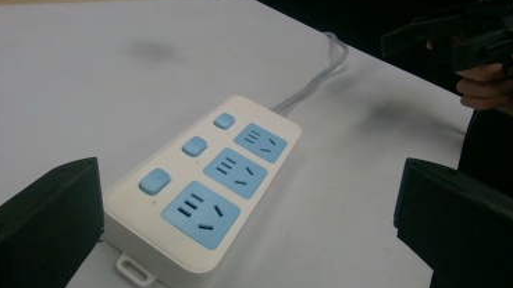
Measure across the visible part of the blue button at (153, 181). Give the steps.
Physical size: about 1.8 cm
Edges: (144, 191), (165, 170)
Size in the image = sqrt((165 - 144)^2 + (191 - 170)^2) = 30 px
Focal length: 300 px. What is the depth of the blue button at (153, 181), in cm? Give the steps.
Depth = focal length * physical size / size in the image = 300 * 1.8 / 30 = 18.0 cm
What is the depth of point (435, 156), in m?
0.340
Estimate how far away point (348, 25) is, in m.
0.712
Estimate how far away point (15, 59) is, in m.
0.284
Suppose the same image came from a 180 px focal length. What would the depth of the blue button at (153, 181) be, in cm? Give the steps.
Depth = focal length * physical size / size in the image = 180 * 1.8 / 30 = 10.8 cm
